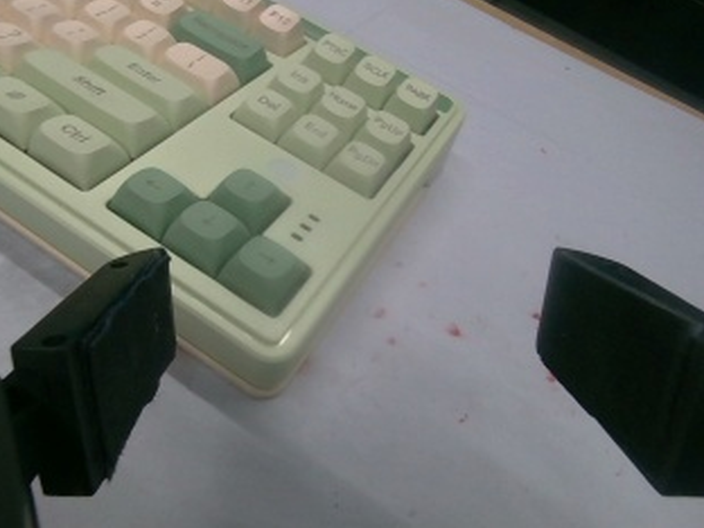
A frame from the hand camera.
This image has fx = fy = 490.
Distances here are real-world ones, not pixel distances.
Point (x=689, y=116) lies at a distance from point (x=152, y=479) of about 43.6 centimetres.
Measured from the camera, point (x=89, y=486) is 6.3 centimetres away.
In this image, the depth of point (x=669, y=474) is roughly 7.1 centimetres.
In camera coordinates, point (x=689, y=116) has a depth of 38.4 centimetres.
The camera is separated from point (x=416, y=224) by 20.4 centimetres.
